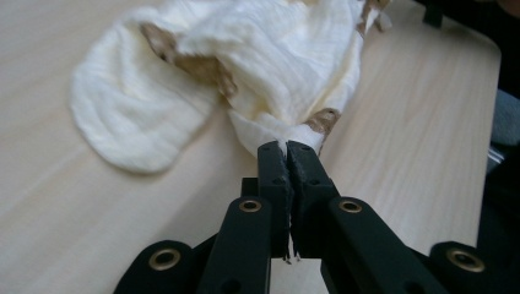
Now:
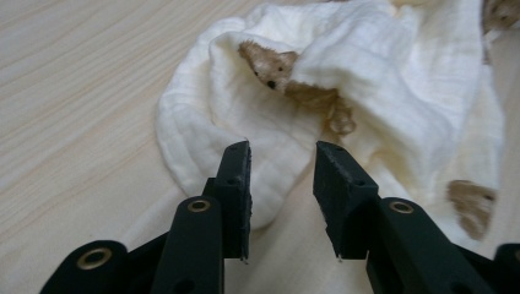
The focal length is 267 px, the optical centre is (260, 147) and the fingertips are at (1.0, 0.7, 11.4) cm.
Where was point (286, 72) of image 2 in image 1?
[173, 46]
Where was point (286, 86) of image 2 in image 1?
[173, 57]
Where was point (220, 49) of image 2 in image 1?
[127, 30]
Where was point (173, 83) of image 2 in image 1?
[86, 59]
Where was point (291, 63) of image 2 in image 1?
[179, 37]
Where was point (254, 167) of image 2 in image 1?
[155, 126]
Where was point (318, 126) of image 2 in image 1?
[214, 96]
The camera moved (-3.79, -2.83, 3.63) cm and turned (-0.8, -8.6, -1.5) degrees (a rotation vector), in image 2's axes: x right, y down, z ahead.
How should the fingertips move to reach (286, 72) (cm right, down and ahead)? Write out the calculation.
In image 1: (173, 46)
Lens distortion: small
Corrected for the turn = (173, 46) rotated by (0.8, 8.6, 1.5) degrees = (218, 44)
Disparity in x = 218 − 286 = -68 px
Pixels from centre = 218 − 260 = -42 px
Depth = (focal length × move right − pixels from centre × move ahead) / disparity = (267 × (-3.79) − (-42) × 3.63) / (-68) = (-1011.93 − (-152.46)) / (-68) = -859.47 / (-68) = 12.6 cm
Right of the camera = (x − centre x) × depth / focal length = (286 − 260) × 12.6 / 267 = 1.2 cm
Down from the camera = (y − centre y) × depth / focal length = (72 − 147) × 12.6 / 267 = -3.5 cm
Offset = (right, down, depth) − fingertips = (1.2, -3.5, 12.6) − (1.0, 0.7, 11.4) = (0.2, -4.2, 1.2) cm
Between the fingers? no
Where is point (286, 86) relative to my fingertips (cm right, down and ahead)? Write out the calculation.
In image 1: (173, 57)
Lens distortion: small
Corrected for the turn = (173, 57) rotated by (0.8, 8.6, 1.5) degrees = (218, 54)
Disparity in x = 218 − 286 = -68 px
Pixels from centre = 218 − 260 = -42 px
Depth = (focal length × move right − pixels from centre × move ahead) / disparity = (267 × (-3.79) − (-42) × 3.63) / (-68) = (-1011.93 − (-152.46)) / (-68) = -859.47 / (-68) = 12.6 cm
Right of the camera = (x − centre x) × depth / focal length = (286 − 260) × 12.6 / 267 = 1.2 cm
Down from the camera = (y − centre y) × depth / focal length = (86 − 147) × 12.6 / 267 = -2.9 cm
Offset = (right, down, depth) − fingertips = (1.2, -2.9, 12.6) − (1.0, 0.7, 11.4) = (0.2, -3.6, 1.2) cm
Between the fingers? no
